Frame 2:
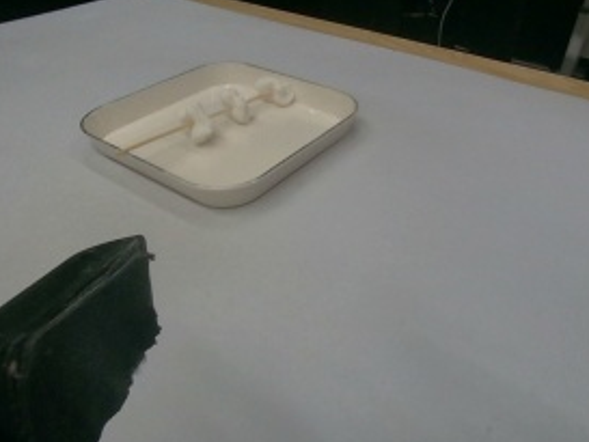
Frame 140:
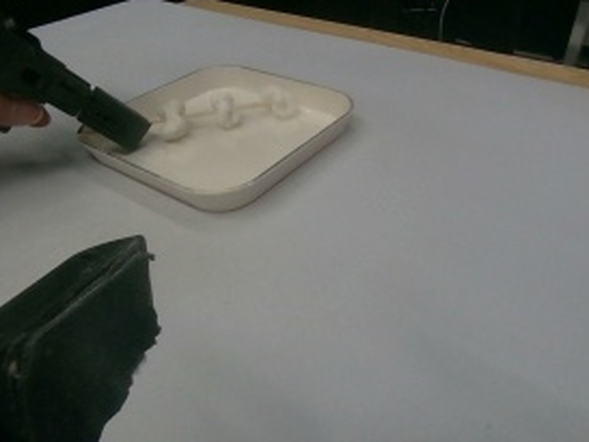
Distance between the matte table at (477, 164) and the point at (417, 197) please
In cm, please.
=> Roughly 5.5 cm in a straight line.
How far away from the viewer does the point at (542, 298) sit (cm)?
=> Roughly 20.7 cm.
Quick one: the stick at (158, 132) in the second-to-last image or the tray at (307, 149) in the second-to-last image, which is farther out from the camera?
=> Looks like the stick.
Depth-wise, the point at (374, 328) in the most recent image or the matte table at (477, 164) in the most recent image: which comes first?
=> The point at (374, 328) in the most recent image is in front.
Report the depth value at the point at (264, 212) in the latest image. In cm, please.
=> It's about 27.2 cm away.
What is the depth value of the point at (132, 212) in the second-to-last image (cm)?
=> About 27.4 cm from the camera.
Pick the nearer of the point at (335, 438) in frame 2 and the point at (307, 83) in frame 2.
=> The point at (335, 438) in frame 2, it seems.
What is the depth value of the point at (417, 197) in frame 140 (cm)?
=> 27.3 cm or so.
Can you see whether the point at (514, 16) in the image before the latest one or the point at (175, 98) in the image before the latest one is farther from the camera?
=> The point at (514, 16) in the image before the latest one is the more distant one.
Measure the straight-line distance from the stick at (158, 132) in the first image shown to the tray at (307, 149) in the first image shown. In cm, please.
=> approx 11.9 cm
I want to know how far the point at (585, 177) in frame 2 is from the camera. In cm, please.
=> It's roughly 28.7 cm from the lens.
